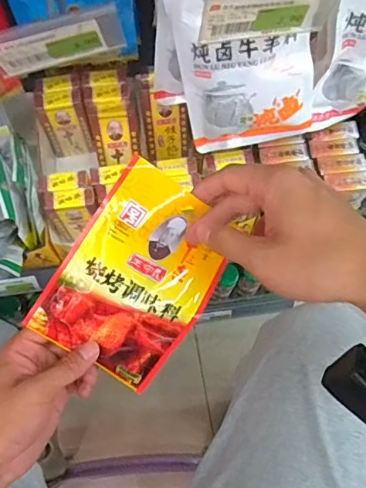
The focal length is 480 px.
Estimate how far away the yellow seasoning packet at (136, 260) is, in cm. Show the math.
Edge pixels: (173, 179), (61, 348)
Real size ≈ 16.4 cm
Size in the image = sqrt((173 - 61)^2 + (348 - 179)^2) = 203 px
Distance from the camera = focal length * real size / size in the image = 480 * 16.4 / 203 = 38.8 cm
